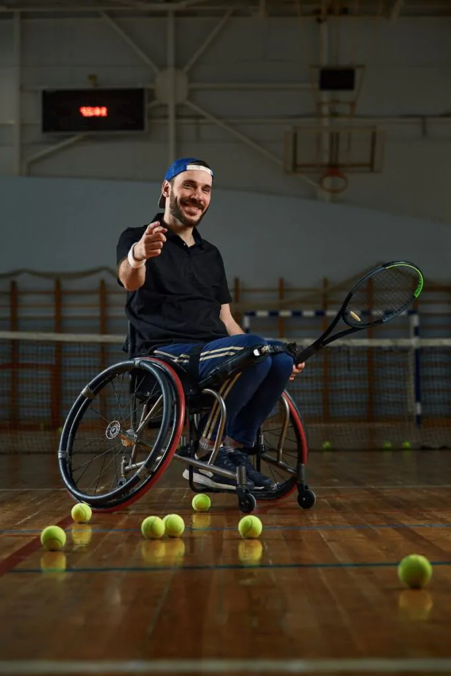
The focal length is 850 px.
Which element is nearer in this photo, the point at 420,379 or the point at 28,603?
the point at 28,603

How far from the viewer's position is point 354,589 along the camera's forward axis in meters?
1.78

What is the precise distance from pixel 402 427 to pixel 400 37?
570 cm

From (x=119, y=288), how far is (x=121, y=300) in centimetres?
17

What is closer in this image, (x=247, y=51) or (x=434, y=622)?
(x=434, y=622)

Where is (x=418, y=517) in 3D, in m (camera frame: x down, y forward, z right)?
(0.63, 2.95, 0.68)

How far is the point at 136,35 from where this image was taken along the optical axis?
477 inches

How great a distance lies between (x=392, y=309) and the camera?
3.36m

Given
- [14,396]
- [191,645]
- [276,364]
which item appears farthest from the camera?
[14,396]

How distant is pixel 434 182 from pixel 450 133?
757 mm

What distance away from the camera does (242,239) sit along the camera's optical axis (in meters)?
11.8

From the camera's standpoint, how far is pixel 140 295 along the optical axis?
3248mm

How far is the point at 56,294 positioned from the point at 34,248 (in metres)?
0.71

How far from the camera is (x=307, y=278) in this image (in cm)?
1175

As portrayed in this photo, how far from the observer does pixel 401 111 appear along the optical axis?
12.0 metres

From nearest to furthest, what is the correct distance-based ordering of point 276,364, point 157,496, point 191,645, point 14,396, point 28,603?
point 191,645 → point 28,603 → point 276,364 → point 157,496 → point 14,396

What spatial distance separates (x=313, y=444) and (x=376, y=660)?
6742 millimetres

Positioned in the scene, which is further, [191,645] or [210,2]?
[210,2]

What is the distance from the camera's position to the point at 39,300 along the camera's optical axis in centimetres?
1170

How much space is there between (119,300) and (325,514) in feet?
29.2

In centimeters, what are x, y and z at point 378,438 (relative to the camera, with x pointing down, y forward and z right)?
(100, 843, 153)

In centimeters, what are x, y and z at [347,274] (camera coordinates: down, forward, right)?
(-88, 1167, 168)

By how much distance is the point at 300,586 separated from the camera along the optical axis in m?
1.82
